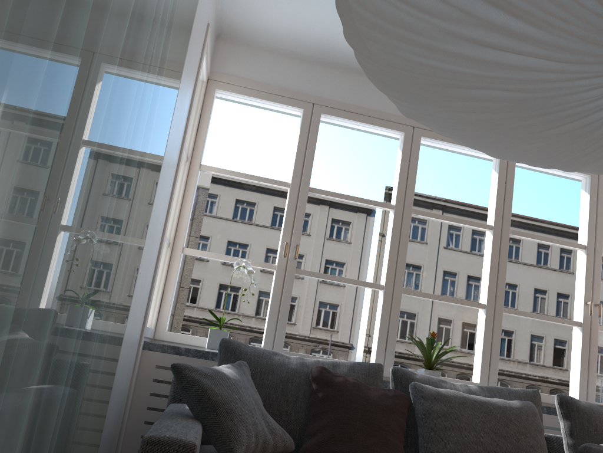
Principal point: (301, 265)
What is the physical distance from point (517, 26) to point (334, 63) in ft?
8.79

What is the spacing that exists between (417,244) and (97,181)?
54.2 m

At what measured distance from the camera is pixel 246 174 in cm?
324

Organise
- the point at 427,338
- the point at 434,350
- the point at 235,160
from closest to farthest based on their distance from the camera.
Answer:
the point at 427,338 → the point at 434,350 → the point at 235,160

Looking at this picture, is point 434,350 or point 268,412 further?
point 434,350

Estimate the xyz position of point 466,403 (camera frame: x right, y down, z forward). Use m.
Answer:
(0.77, 0.64, 2.43)

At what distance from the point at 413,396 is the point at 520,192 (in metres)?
25.1

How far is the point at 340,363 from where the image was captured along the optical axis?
8.42 ft

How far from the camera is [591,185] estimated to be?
3.63 metres

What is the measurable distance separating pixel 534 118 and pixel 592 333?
108 inches

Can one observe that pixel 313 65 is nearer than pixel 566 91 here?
No

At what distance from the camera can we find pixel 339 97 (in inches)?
135

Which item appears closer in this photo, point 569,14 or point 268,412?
point 569,14

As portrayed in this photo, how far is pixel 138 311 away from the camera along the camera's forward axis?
2.30 meters

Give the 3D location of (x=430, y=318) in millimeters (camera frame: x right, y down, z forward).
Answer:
(12884, 5248, 52145)

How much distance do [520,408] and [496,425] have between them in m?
0.19

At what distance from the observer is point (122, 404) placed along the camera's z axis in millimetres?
2347

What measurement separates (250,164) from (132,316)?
2883cm

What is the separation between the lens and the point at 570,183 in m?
23.8

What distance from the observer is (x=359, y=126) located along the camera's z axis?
37.3m

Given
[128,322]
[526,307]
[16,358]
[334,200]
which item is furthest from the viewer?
[334,200]

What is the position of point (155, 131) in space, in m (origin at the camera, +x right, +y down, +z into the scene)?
(-0.53, -0.49, 1.91)

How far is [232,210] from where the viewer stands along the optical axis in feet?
200
